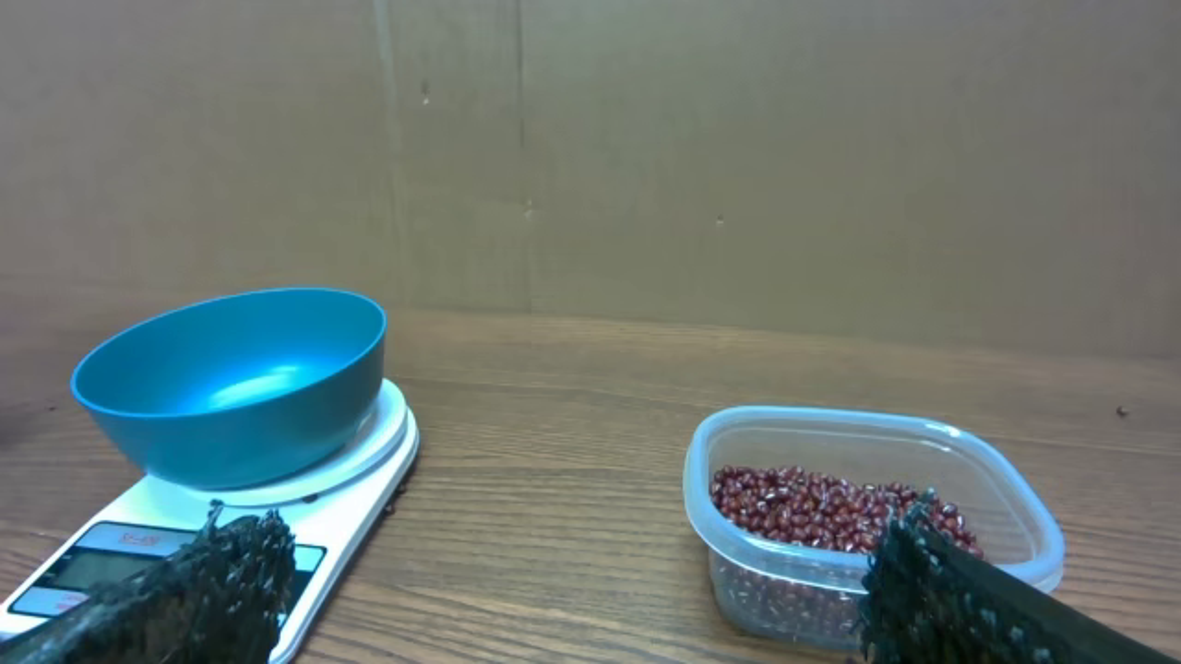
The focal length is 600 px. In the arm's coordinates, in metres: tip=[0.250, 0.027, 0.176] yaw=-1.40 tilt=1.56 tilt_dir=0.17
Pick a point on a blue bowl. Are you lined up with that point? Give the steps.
Blue bowl: pixel (227, 390)
Going straight down, the gripper lands: below the picture
Error right in the picture ≈ -0.251 m
Error up in the picture ≈ 0.283 m
Picture right, in the arm's axes = (cos(yaw), sin(yaw)) = (cos(-1.40), sin(-1.40)) = (0.170, -0.985)
Picture up, in the arm's axes = (-sin(yaw), cos(yaw)) = (0.985, 0.170)
Move = error right × picture right + error up × picture up = -0.251 × (0.170, -0.985) + 0.283 × (0.985, 0.170) = (0.236, 0.295) m
Target = tip + move = (0.250, 0.027) + (0.236, 0.295) = (0.486, 0.322) m
Distance to move = √(0.236² + 0.295²) = 0.378 m
Lined up (within 0.02 m)? 0.378 ≥ 0.02, so no
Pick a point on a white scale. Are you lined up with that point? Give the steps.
White scale: pixel (329, 500)
Going straight down, the gripper lands: below the picture
Error right in the picture ≈ -0.149 m
Error up in the picture ≈ 0.198 m
Picture right, in the arm's axes = (cos(yaw), sin(yaw)) = (cos(-1.40), sin(-1.40)) = (0.170, -0.985)
Picture up, in the arm's axes = (-sin(yaw), cos(yaw)) = (0.985, 0.170)
Move = error right × picture right + error up × picture up = -0.149 × (0.170, -0.985) + 0.198 × (0.985, 0.170) = (0.170, 0.180) m
Target = tip + move = (0.250, 0.027) + (0.170, 0.180) = (0.420, 0.207) m
Distance to move = √(0.170² + 0.180²) = 0.248 m
Lined up (within 0.02 m)? 0.248 ≥ 0.02, so no
